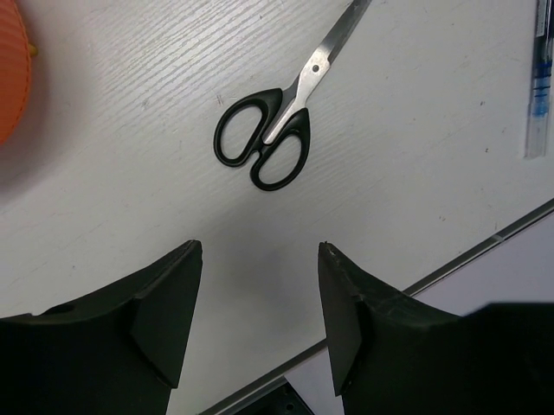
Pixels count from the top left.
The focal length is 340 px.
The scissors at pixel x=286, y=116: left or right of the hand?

right

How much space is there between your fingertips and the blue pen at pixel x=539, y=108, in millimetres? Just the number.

237

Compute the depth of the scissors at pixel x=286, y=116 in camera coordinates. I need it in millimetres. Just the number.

227

